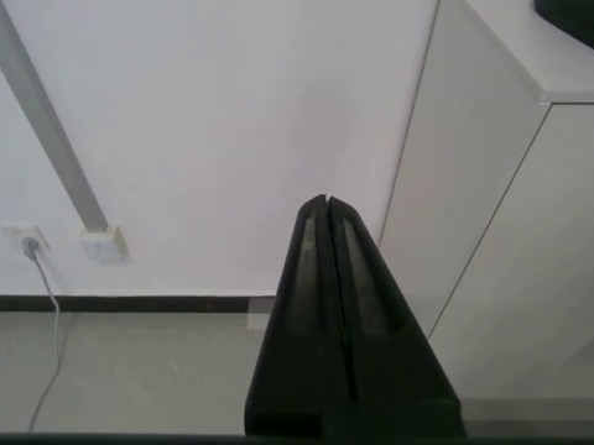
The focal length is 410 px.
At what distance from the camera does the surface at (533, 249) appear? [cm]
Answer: 41.5 cm
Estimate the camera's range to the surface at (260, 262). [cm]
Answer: 88.8 cm
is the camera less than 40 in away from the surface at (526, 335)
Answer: yes
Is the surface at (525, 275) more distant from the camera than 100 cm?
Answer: no
